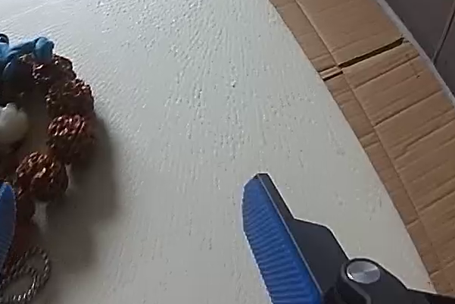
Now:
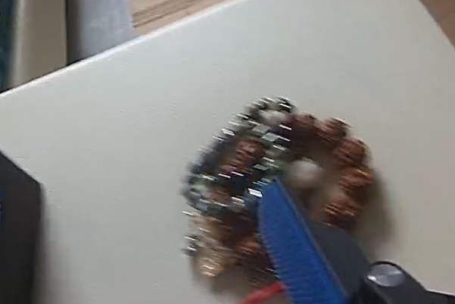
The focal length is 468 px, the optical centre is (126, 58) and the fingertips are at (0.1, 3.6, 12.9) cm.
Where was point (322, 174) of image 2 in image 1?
[29, 123]
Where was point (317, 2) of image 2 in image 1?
out of view
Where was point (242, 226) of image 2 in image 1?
out of view
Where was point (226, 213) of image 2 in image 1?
out of view
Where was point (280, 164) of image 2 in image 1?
out of view
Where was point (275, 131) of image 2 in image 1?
out of view
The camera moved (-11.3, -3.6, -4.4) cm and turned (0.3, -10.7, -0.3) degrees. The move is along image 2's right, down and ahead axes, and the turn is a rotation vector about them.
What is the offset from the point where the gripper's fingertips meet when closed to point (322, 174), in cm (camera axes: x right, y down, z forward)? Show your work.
Same point in image 1: (29, 123)
Lens distortion: too large to triangulate
Estimated depth ≈ 23.4 cm
Right of the camera ≈ 10.8 cm
Down from the camera ≈ 6.3 cm
From the fingertips = (right, down, depth) - fingertips = (10.8, 6.3, 23.4) - (0.1, 3.6, 12.9) = (10.7, 2.7, 10.5) cm
Between the fingers? no
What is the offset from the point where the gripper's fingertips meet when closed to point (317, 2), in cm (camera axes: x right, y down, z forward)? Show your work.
Same point in image 1: out of view, so can't triangulate
Estimated depth ≈ 32.4 cm
Right of the camera ≈ 14.2 cm
Down from the camera ≈ -4.2 cm
From the fingertips = (right, down, depth) - fingertips = (14.2, -4.2, 32.4) - (0.1, 3.6, 12.9) = (14.1, -7.8, 19.5) cm
Between the fingers? no
